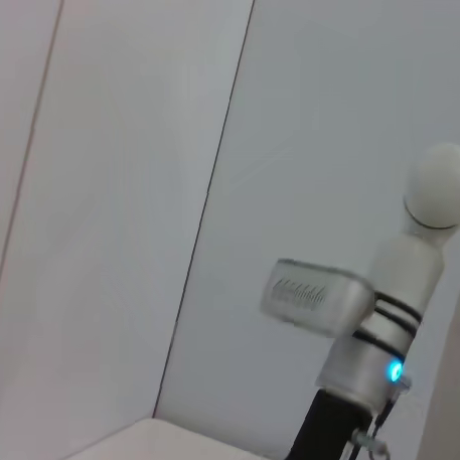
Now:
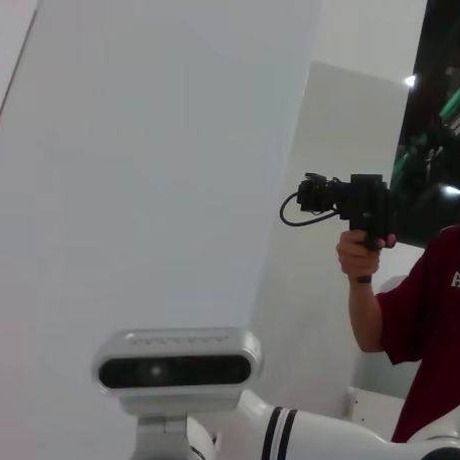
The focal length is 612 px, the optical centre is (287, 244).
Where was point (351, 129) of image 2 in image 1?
out of view
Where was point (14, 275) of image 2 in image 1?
[269, 162]
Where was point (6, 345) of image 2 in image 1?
[266, 222]
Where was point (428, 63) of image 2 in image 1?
out of view
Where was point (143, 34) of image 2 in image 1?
out of view
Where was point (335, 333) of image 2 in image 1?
out of view
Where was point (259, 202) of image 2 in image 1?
out of view
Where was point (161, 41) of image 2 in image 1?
out of view
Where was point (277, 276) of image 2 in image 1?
out of view
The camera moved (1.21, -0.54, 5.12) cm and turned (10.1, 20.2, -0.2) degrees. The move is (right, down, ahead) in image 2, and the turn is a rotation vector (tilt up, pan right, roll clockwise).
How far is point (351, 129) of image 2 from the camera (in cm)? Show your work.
Match in image 1: out of view, so can't triangulate
Depth ≈ 210.4 cm
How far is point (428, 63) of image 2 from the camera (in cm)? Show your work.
Match in image 1: out of view, so can't triangulate
Depth ≈ 519.0 cm
